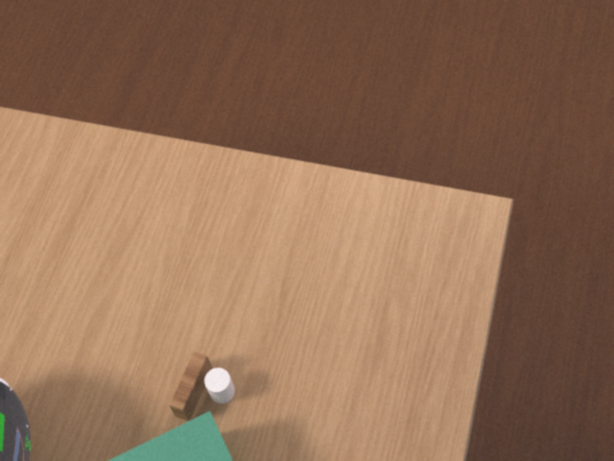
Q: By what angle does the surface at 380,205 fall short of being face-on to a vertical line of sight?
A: approx. 0 deg
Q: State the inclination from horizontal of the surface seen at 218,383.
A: approx. 0 deg
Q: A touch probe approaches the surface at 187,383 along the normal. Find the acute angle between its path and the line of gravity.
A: approx. 1 deg
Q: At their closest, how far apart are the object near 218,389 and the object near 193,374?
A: approx. 6 millimeters
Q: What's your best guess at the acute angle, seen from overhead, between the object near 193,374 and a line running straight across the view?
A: approx. 70 deg
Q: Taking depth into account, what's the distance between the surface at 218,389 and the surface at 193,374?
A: approx. 26 millimeters
